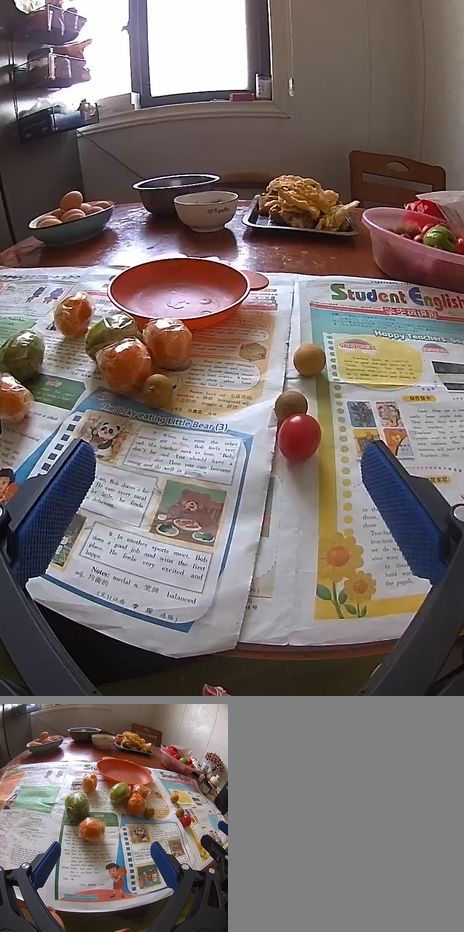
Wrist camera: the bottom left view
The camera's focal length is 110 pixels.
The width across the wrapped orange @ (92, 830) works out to 4 centimetres.
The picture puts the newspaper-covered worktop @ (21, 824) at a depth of 17 centimetres.
